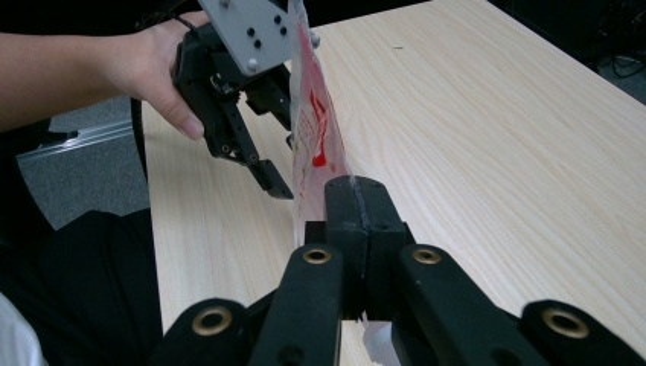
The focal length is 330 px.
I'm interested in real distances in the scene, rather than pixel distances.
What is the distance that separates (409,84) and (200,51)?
311mm

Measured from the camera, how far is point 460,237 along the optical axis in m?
0.314

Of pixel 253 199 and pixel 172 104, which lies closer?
pixel 172 104

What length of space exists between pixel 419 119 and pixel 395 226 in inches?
13.99

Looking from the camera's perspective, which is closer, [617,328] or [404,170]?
[617,328]

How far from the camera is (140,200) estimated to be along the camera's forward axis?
1.091m

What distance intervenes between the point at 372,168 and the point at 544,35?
1.448 meters

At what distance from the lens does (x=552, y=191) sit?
0.342m

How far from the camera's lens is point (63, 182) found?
114.0 centimetres

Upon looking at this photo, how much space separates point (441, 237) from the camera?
1.031ft

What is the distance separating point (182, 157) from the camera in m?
0.383

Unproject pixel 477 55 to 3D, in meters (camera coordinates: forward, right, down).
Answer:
(0.486, 0.229, -0.187)

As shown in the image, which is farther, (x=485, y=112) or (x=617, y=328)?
(x=485, y=112)

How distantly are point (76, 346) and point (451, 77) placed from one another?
53.1cm

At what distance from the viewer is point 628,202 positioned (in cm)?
33.2

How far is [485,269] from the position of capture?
29.5 centimetres

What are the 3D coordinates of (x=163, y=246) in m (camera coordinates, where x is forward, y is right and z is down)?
(0.317, -0.152, 0.061)

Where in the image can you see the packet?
(311,128)
